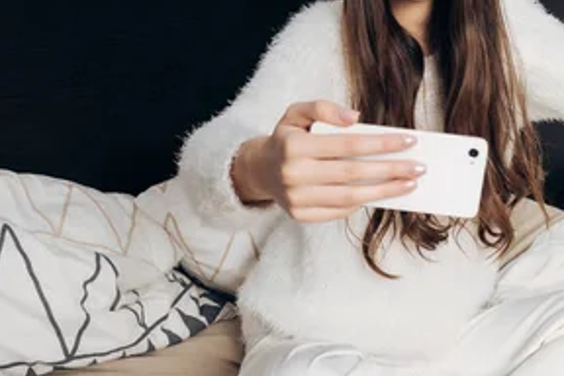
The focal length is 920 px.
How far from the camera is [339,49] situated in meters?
1.38

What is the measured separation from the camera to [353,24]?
4.45 feet

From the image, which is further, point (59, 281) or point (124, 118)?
point (124, 118)

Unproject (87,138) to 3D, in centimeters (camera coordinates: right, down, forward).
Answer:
(-33, -9, 162)

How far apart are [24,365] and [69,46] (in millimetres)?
532

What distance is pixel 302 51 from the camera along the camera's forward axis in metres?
1.38

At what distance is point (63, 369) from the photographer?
142 cm

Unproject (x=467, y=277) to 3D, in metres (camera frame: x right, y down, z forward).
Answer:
(0.28, 0.14, 1.38)

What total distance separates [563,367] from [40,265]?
766 mm

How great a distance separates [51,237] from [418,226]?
56 cm

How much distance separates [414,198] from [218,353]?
58cm

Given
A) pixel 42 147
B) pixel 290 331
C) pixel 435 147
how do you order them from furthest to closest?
pixel 42 147
pixel 290 331
pixel 435 147

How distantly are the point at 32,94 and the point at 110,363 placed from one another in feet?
1.51

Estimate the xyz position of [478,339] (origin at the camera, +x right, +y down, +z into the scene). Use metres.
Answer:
(0.30, 0.23, 1.37)

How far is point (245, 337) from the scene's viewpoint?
141 centimetres

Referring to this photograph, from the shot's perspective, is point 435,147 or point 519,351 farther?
point 519,351

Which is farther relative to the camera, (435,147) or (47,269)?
(47,269)

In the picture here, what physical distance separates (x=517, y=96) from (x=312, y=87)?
342mm

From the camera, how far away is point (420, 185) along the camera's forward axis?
3.33 ft

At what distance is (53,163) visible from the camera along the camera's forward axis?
1.60 meters

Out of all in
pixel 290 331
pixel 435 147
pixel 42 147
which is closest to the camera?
pixel 435 147

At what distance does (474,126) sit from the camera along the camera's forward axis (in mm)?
1375

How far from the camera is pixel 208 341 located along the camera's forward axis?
1.49 metres
